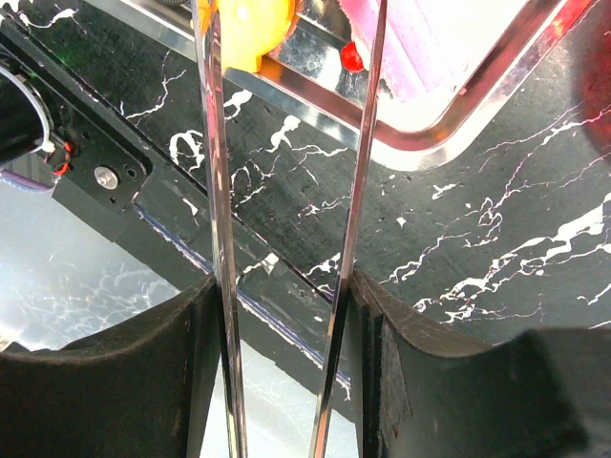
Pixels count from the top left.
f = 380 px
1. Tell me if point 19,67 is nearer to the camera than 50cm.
Yes.
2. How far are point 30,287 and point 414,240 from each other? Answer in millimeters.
About 460mm apart.
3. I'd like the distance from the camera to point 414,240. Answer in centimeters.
26.0cm or so.
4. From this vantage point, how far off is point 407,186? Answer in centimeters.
The camera is 23.6cm from point 407,186.
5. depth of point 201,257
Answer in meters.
Depth: 0.332m.
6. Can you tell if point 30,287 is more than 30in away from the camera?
No.
